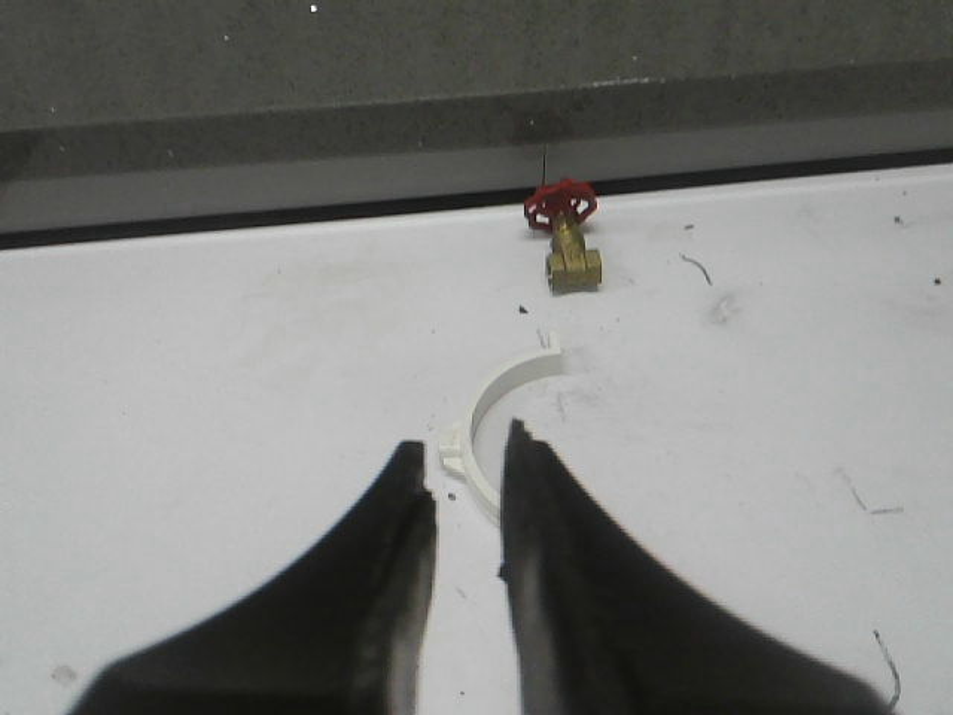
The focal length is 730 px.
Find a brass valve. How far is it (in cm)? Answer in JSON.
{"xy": [563, 204], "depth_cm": 50.0}
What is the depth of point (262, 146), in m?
0.500
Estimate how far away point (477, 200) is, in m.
0.555
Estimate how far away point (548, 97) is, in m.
0.491
